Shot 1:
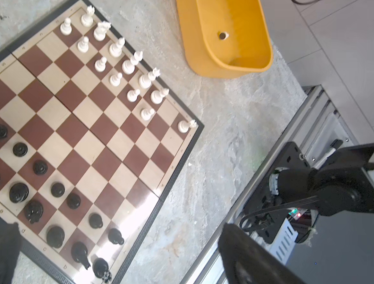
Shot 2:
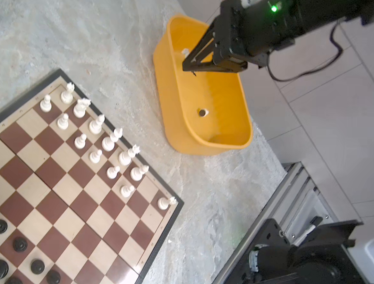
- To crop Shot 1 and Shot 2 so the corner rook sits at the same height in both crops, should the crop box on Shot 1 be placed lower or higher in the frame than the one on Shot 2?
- Higher.
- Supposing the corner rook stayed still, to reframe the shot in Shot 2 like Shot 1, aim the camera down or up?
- Down.
